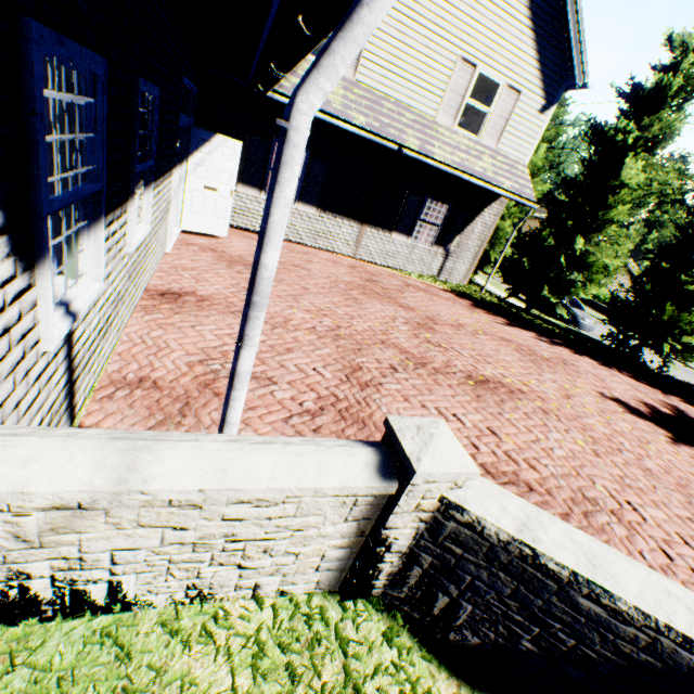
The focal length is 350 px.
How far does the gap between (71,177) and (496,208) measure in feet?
41.6

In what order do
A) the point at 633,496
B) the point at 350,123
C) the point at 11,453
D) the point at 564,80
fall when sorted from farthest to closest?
the point at 564,80 > the point at 350,123 > the point at 633,496 > the point at 11,453

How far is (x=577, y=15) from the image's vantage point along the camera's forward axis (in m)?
9.38

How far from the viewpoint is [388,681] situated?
89.5 inches

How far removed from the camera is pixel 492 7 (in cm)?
917

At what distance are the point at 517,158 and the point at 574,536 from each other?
41.8 ft

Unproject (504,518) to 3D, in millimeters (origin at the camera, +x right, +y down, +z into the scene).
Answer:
(919, 1001, 2021)

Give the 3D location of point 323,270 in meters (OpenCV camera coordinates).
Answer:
(-0.62, -2.05, 9.29)

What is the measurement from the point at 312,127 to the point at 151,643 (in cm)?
1075

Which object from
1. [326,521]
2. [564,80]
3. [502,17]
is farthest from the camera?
[564,80]

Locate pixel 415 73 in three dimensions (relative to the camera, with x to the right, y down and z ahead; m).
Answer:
(1.88, -7.48, 9.48)

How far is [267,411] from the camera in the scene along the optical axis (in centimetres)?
368

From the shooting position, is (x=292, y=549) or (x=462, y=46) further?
(x=462, y=46)

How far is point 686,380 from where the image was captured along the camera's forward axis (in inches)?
756

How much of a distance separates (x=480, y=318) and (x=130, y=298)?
822 centimetres

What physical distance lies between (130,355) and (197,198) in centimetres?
563

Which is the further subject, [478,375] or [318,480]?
[478,375]

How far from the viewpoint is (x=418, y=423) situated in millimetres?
2156

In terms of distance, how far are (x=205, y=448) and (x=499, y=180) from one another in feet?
38.6

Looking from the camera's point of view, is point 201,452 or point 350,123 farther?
point 350,123

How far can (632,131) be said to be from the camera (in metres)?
14.4

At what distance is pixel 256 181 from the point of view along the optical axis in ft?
32.1

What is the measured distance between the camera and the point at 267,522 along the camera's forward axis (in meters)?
1.92
